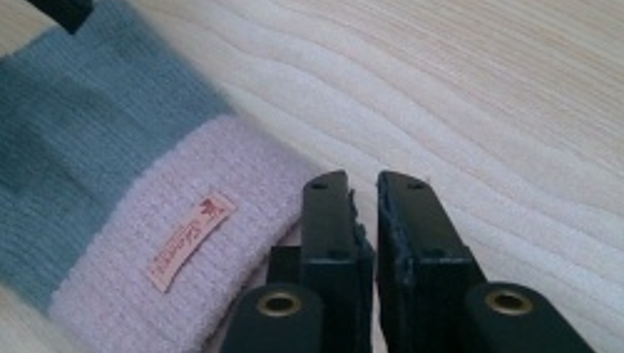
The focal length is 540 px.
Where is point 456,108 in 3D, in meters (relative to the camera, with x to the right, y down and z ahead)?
(0.054, -0.026, 0.203)

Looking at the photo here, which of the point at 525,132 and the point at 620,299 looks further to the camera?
the point at 525,132

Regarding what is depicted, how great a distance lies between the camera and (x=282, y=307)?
7.1cm

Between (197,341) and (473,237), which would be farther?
(473,237)

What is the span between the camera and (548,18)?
0.21m

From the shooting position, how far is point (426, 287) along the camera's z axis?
0.244 feet

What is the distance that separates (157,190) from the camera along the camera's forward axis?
16.9 cm

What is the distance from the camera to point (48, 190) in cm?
18.9

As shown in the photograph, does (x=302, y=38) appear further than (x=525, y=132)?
Yes

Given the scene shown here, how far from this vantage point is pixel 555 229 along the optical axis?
0.588 feet

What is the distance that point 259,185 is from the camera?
0.16 metres

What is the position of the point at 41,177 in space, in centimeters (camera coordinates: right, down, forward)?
(-9.6, 0.0, 19.2)

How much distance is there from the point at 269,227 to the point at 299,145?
59 mm

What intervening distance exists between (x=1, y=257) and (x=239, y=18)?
13.1cm

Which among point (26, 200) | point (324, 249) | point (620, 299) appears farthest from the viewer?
point (26, 200)

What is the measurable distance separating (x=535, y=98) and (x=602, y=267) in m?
0.07

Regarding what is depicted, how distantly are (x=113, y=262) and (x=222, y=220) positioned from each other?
37 mm

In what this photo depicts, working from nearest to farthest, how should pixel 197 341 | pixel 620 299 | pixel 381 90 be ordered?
pixel 197 341
pixel 620 299
pixel 381 90

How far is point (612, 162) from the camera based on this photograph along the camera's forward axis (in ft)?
0.61

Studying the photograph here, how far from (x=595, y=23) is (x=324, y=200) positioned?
172 mm

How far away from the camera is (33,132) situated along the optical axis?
7.93 inches

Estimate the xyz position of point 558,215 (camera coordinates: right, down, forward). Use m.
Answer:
(0.083, 0.013, 0.181)

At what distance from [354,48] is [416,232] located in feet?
0.49
